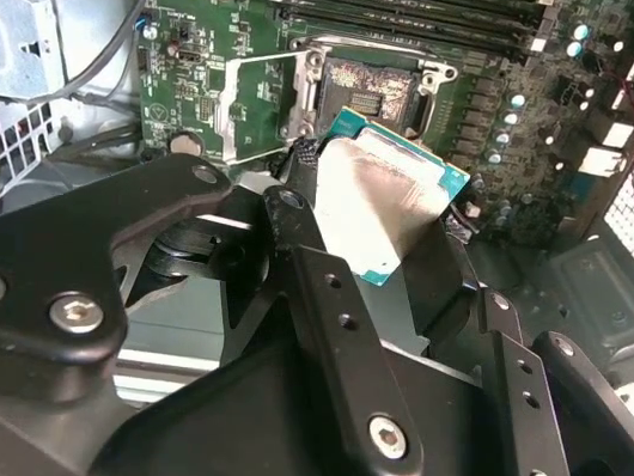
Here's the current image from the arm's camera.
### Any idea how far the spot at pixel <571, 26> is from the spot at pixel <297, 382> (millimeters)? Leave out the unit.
281

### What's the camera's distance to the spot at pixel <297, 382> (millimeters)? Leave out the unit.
73

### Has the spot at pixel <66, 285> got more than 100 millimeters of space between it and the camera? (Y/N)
N

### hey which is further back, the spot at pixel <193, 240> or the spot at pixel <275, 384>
spot at pixel <193, 240>

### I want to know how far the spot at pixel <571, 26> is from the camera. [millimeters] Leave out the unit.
263

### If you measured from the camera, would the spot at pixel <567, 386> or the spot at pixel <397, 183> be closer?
spot at pixel <567, 386>

